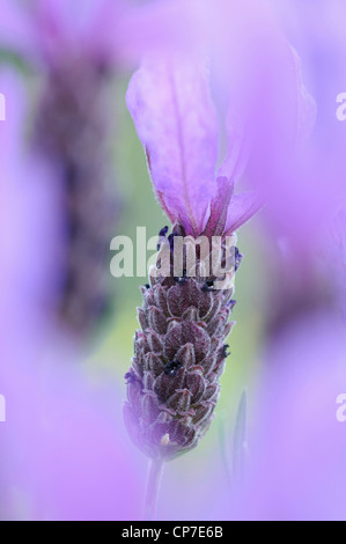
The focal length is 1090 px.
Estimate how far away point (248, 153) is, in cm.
12.7
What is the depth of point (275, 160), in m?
0.125
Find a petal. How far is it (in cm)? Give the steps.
Position in the image: (176, 137)
Opposite edges: (164, 60), (194, 234)
Size in pixels = √((194 - 164)² + (234 - 60)²) = 177 px
Actual size ≈ 1.9 cm
Depth = focal length · actual size / size in pixels = 1090 · 1.9 / 177 = 11.7 cm
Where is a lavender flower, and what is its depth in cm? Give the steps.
Position in the image: (181, 301)
Opposite edges: (170, 457), (191, 58)
Size in pixels = √((191 - 170)² + (457 - 58)²) = 400 px
Actual size ≈ 4.5 cm
Depth = focal length · actual size / size in pixels = 1090 · 4.5 / 400 = 12.3 cm
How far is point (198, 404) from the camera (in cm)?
12.3
